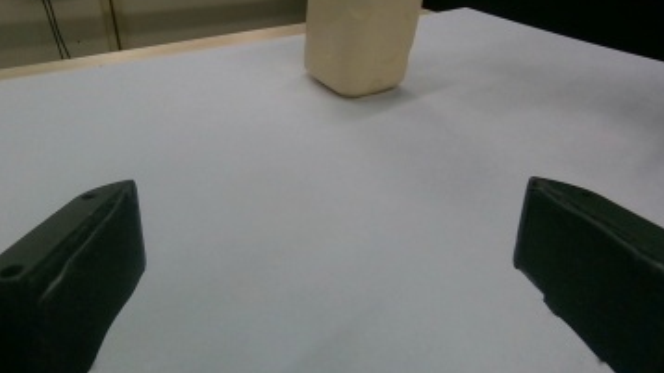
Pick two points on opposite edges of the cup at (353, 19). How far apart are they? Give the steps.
Real size ~ 9.7 cm
Endpoints: (307, 15), (416, 26)
Size in the image = sqrt((416 - 307)**2 + (26 - 15)**2) = 110 px
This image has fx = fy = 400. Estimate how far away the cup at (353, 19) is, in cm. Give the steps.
Depth = focal length * real size / size in the image = 400 * 9.7 / 110 = 35.3 cm
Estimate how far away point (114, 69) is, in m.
0.399
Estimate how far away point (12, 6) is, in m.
1.188
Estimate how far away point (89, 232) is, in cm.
7.1
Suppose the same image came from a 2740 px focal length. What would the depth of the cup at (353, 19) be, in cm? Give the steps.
Depth = focal length * real size / size in the image = 2740 * 9.7 / 110 = 241.6 cm
